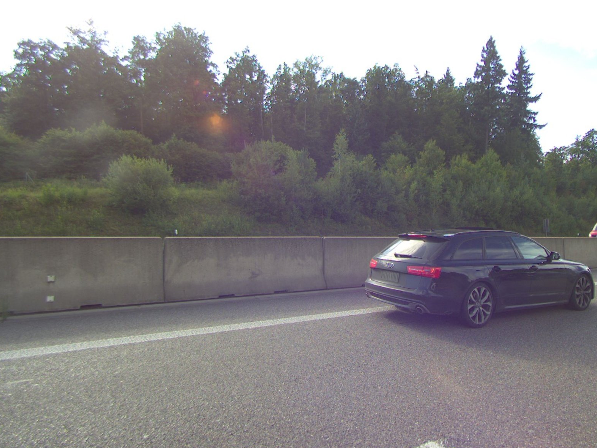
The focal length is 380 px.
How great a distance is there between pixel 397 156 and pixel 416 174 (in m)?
9.69

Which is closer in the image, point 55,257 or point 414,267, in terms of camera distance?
point 414,267

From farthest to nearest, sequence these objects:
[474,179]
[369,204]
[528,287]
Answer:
[474,179] > [369,204] > [528,287]

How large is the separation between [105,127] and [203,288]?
33.0 metres

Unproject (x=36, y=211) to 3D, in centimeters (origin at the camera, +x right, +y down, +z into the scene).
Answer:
(-1679, -74, 2513)

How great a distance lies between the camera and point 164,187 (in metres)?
28.0

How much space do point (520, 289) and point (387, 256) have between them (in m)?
2.34

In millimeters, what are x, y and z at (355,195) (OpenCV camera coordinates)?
(5796, -2733, 37717)

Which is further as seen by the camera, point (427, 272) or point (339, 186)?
point (339, 186)

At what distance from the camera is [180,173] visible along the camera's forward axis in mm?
38414

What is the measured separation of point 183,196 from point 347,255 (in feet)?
80.9

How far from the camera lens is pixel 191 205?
1204 inches

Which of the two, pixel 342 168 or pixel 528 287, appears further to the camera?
pixel 342 168

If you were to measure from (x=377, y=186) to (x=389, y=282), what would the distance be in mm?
32876

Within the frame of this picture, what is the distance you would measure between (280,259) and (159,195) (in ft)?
73.2

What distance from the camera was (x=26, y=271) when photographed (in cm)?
630

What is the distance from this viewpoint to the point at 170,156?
37.1 meters

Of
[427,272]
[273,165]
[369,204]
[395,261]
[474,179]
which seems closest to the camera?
[427,272]

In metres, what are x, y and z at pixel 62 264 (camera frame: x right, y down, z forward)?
(-3.94, 0.65, 6.52)

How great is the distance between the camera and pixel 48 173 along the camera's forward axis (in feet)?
110

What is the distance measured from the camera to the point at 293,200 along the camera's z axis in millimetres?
33110

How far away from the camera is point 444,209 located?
148ft

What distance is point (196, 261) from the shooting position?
24.6 ft
